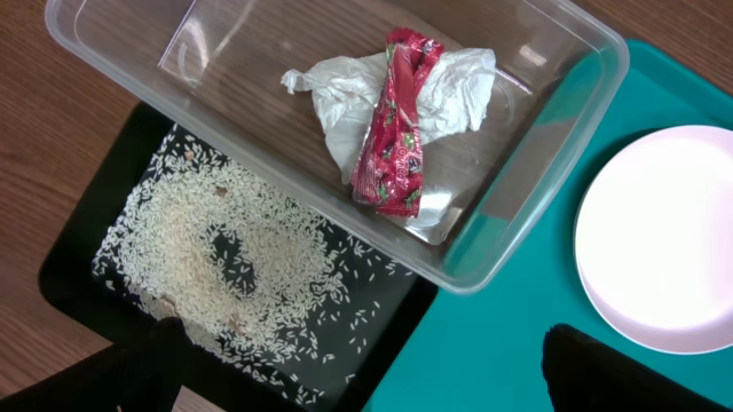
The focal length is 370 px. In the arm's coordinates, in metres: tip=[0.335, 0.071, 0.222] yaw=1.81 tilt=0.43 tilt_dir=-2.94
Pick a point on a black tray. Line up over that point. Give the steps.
Black tray: at (75, 293)
Where the gripper would land: (362, 240)
Gap right in the image ~ -0.239 m
Gap up in the image ~ -0.046 m
Image right, in the arm's axes = (cos(yaw), sin(yaw)) = (cos(1.81), sin(1.81)) = (-0.237, 0.972)
Image up, in the arm's axes = (-sin(yaw), cos(yaw)) = (-0.972, -0.237)
Move = gap right * image right + gap up * image up = -0.239 * (-0.237, 0.972) + (-0.046) * (-0.972, -0.237) = (0.101, -0.221) m
Goal = tip + move = (0.335, 0.071) + (0.101, -0.221) = (0.436, -0.150) m
Distance to move = sqrt(0.101**2 + (-0.221)**2) = 0.243 m
Lined up before moving (within 0.02 m)? 0.243 >= 0.02, so no
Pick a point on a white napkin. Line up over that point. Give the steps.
White napkin: at (345, 80)
Where the gripper would land: (362, 240)
Gap right in the image ~ -0.014 m
Gap up in the image ~ 0.118 m
Image right, in the arm's axes = (cos(yaw), sin(yaw)) = (cos(1.81), sin(1.81)) = (-0.237, 0.972)
Image up, in the arm's axes = (-sin(yaw), cos(yaw)) = (-0.972, -0.237)
Move = gap right * image right + gap up * image up = -0.014 * (-0.237, 0.972) + 0.118 * (-0.972, -0.237) = (-0.111, -0.042) m
Goal = tip + move = (0.335, 0.071) + (-0.111, -0.042) = (0.224, 0.029) m
Distance to move = sqrt((-0.111)**2 + (-0.042)**2) = 0.119 m
Lined up before moving (within 0.02 m)? 0.119 >= 0.02, so no
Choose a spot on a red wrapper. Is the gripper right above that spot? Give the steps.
Red wrapper: at (387, 172)
Where the gripper would land: (362, 240)
Gap right in the image ~ 0.017 m
Gap up in the image ~ 0.054 m
Image right, in the arm's axes = (cos(yaw), sin(yaw)) = (cos(1.81), sin(1.81)) = (-0.237, 0.972)
Image up, in the arm's axes = (-sin(yaw), cos(yaw)) = (-0.972, -0.237)
Move = gap right * image right + gap up * image up = 0.017 * (-0.237, 0.972) + 0.054 * (-0.972, -0.237) = (-0.057, 0.004) m
Goal = tip + move = (0.335, 0.071) + (-0.057, 0.004) = (0.278, 0.075) m
Distance to move = sqrt((-0.057)**2 + 0.004**2) = 0.057 m
Lined up (within 0.02 m)? 0.057 >= 0.02, so no
